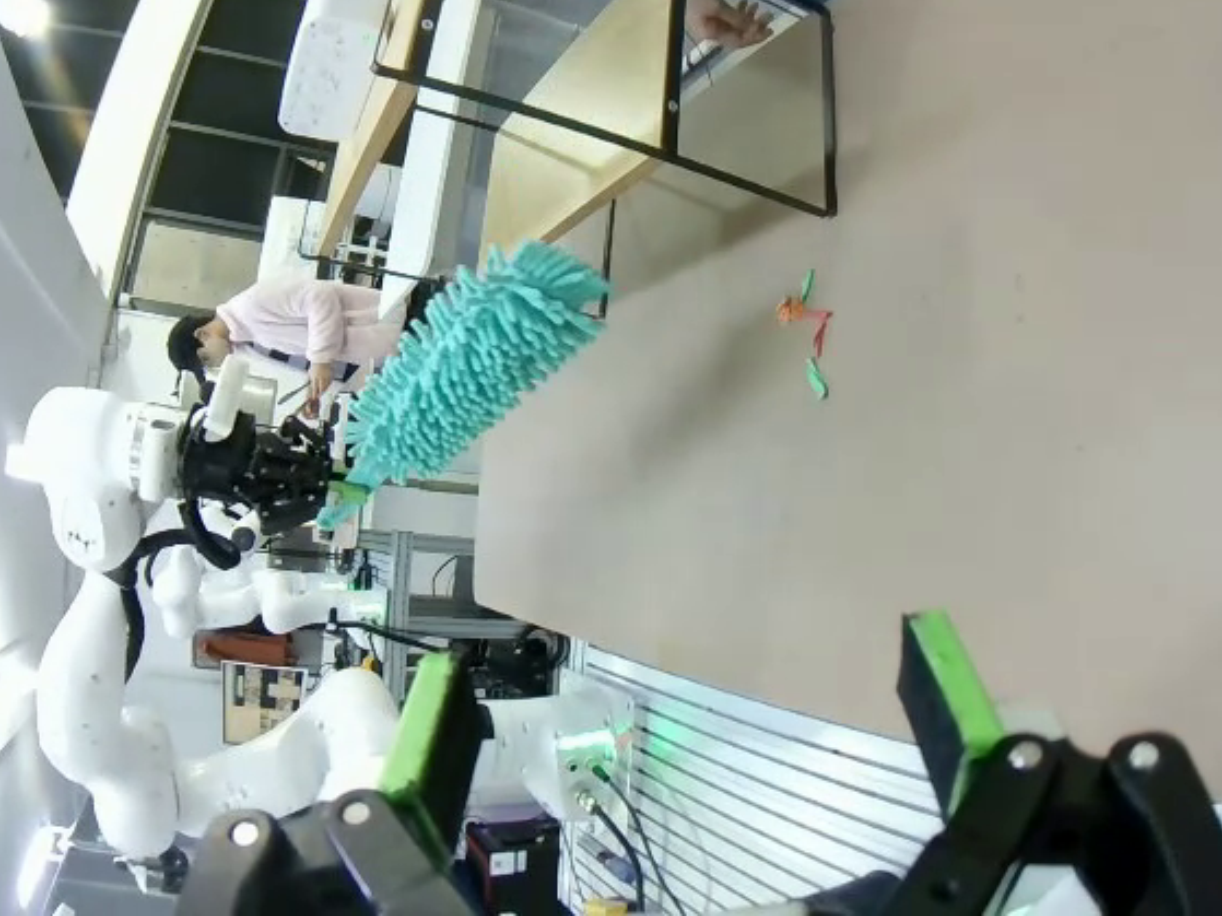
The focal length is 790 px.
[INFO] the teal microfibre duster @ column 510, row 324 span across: 10 centimetres
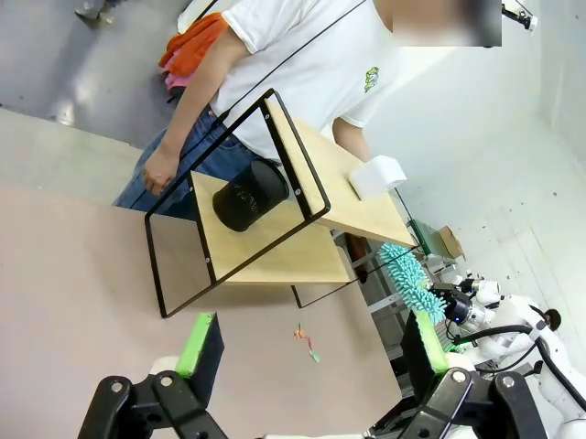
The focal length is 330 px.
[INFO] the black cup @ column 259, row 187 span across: 7 centimetres
